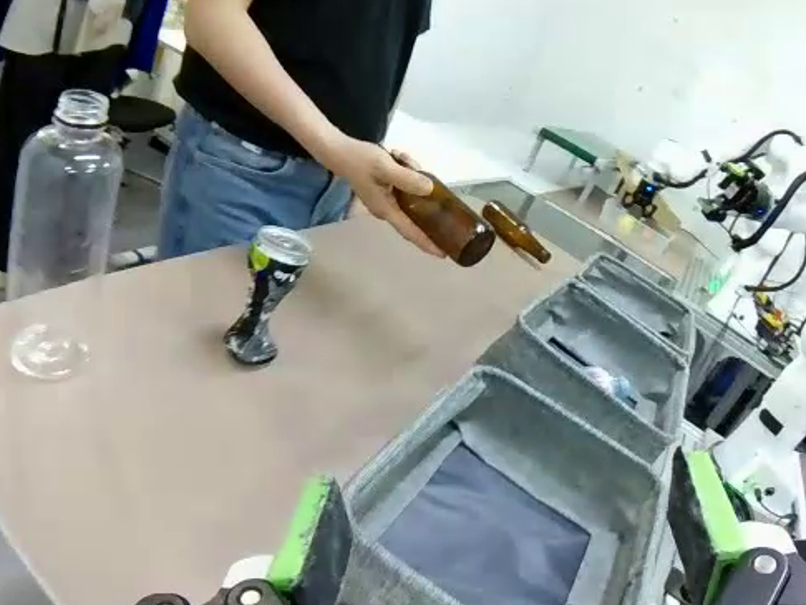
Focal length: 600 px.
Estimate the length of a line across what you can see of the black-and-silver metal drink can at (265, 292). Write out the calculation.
Real size ~ 13.2 cm
Edge pixels: (242, 363), (287, 230)
Size in the image = sqrt((287 - 242)**2 + (363 - 230)**2) = 140 px
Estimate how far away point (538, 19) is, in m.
3.398
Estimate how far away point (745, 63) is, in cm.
289.2
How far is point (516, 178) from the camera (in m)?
2.184
